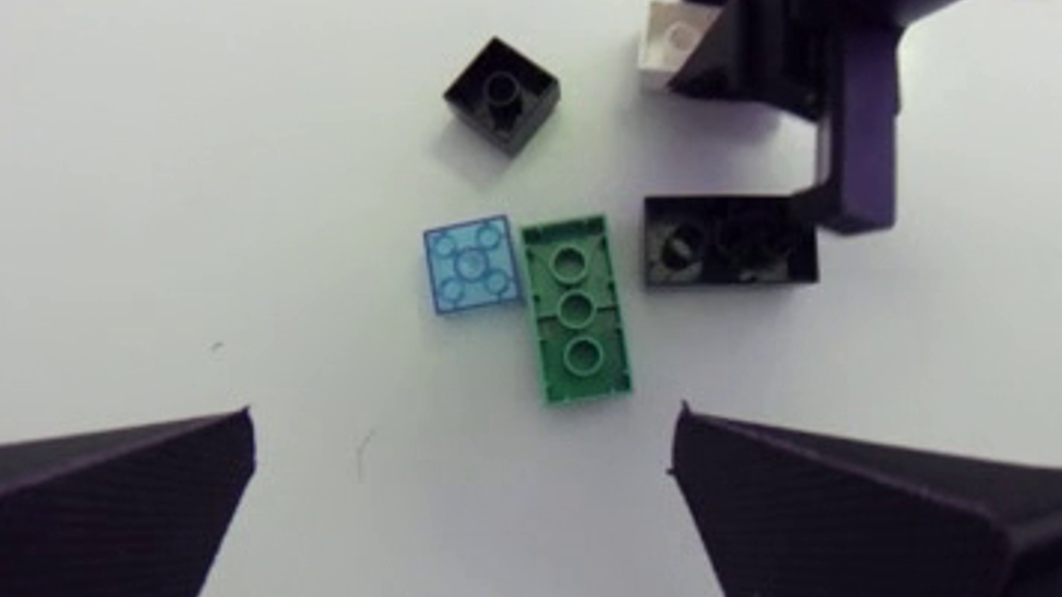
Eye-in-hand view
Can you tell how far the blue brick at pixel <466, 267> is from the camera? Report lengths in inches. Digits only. 9.5
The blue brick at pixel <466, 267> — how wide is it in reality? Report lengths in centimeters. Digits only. 3.1
